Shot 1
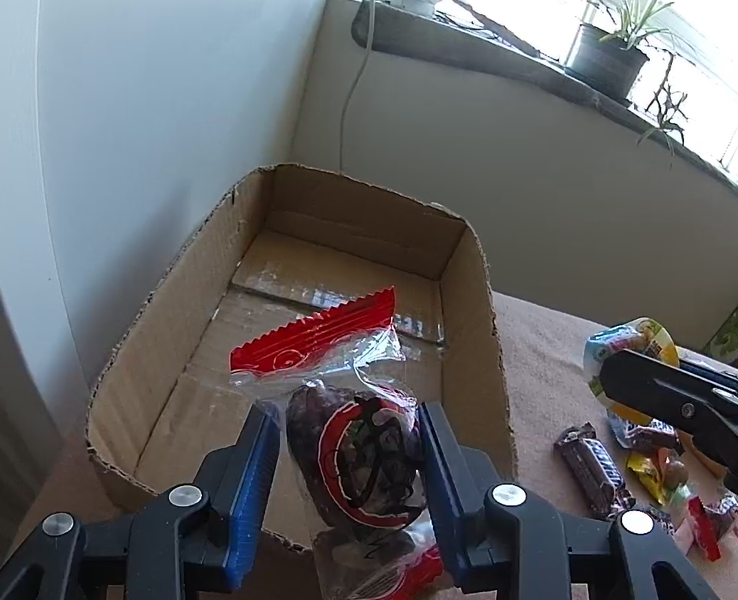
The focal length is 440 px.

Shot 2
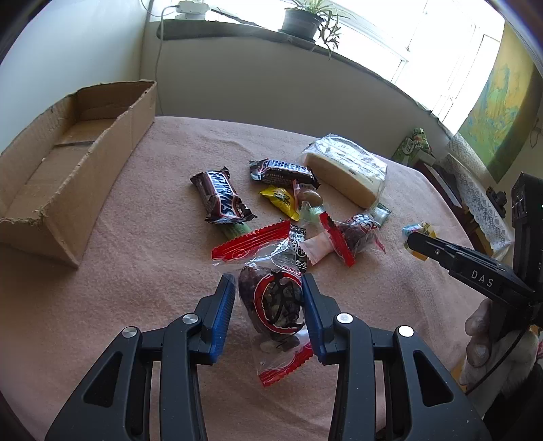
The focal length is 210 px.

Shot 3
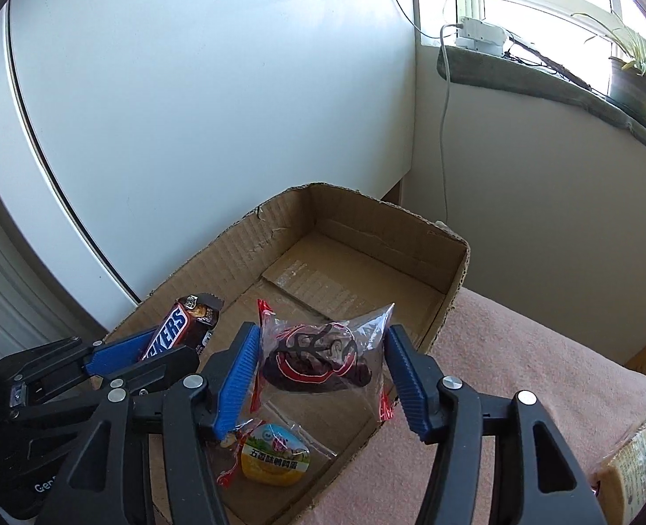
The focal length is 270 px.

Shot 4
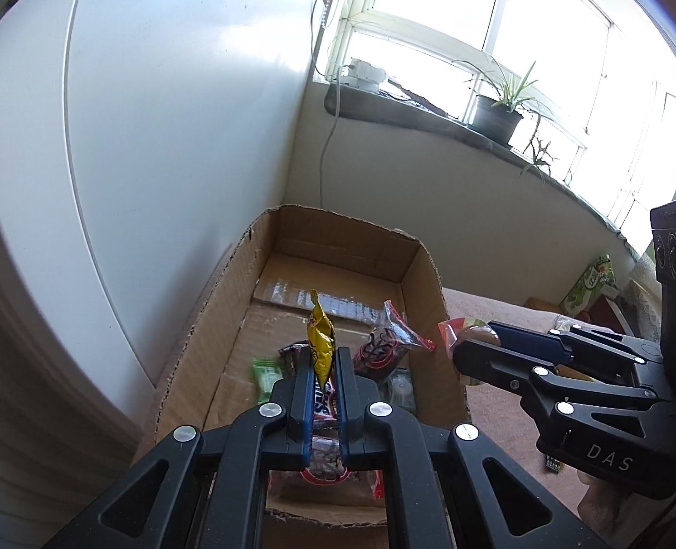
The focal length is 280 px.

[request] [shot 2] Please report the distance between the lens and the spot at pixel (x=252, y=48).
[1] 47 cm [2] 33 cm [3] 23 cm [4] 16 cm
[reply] [1] 47 cm
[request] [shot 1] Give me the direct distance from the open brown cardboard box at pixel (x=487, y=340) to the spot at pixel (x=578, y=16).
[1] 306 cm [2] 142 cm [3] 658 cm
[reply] [2] 142 cm
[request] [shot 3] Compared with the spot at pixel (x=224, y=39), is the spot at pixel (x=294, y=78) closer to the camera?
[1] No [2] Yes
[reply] [1] No
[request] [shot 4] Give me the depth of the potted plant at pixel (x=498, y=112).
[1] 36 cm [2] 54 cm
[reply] [2] 54 cm
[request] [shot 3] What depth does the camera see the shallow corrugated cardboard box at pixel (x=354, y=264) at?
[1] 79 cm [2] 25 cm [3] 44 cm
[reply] [2] 25 cm
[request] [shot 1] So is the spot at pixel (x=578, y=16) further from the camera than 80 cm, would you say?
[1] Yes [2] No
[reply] [1] Yes
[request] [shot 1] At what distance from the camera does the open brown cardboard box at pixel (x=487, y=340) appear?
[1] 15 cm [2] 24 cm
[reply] [2] 24 cm
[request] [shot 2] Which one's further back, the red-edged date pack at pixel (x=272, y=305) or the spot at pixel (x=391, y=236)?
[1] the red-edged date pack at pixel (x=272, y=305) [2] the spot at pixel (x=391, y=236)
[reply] [2] the spot at pixel (x=391, y=236)
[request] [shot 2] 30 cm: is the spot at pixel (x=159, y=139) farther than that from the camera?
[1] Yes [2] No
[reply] [2] No
